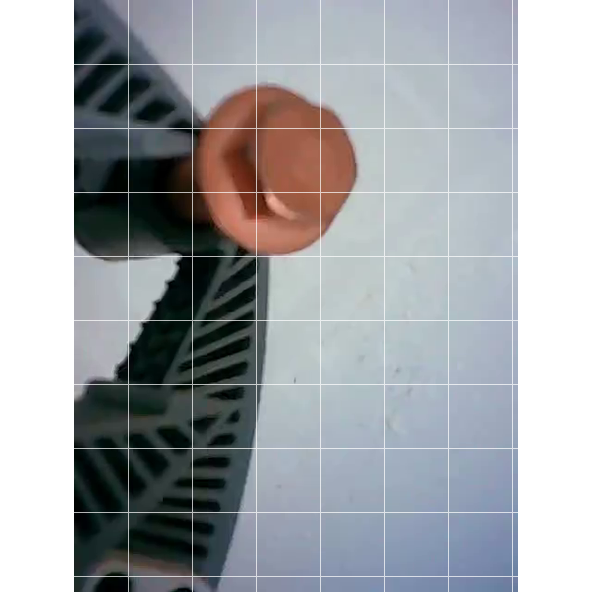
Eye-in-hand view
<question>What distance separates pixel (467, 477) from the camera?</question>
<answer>That's 24.2 centimetres.</answer>
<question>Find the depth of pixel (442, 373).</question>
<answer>Approximately 25.4 centimetres.</answer>
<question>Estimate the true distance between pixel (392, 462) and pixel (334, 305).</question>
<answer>Roughly 10.4 centimetres in a straight line.</answer>
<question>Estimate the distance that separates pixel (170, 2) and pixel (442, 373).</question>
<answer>~33.9 centimetres</answer>
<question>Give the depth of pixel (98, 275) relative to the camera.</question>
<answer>The camera is 34.9 centimetres from pixel (98, 275).</answer>
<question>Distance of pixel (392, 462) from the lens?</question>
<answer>I'd estimate 25.6 centimetres.</answer>
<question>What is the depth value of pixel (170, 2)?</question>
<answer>32.5 centimetres or so.</answer>
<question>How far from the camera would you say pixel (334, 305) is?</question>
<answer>Approximately 28.1 centimetres.</answer>
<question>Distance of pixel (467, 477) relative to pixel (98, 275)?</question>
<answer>Looks like 30.7 centimetres.</answer>
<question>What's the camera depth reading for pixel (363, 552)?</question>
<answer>That's 25.4 centimetres.</answer>
